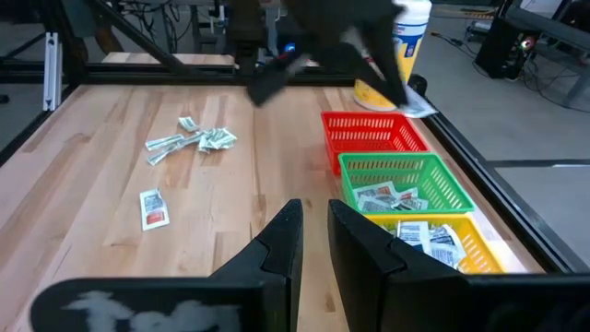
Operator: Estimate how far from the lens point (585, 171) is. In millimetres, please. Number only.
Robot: 1987
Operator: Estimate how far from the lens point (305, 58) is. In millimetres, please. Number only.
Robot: 233
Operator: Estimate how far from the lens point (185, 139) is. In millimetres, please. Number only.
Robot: 516
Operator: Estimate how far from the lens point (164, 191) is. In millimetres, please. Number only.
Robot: 426
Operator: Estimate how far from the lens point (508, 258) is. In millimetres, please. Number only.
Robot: 379
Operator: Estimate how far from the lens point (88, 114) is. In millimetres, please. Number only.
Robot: 560
